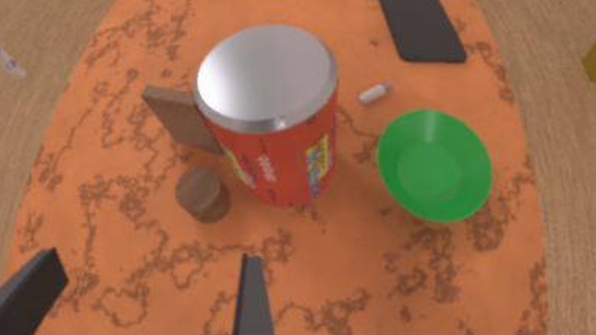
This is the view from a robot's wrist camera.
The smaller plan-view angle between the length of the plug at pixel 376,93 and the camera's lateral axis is 31 deg.
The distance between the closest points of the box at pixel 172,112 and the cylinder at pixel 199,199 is 24 millimetres.
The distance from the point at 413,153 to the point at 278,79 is 139 millimetres.
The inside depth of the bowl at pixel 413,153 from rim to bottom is 18 millimetres.
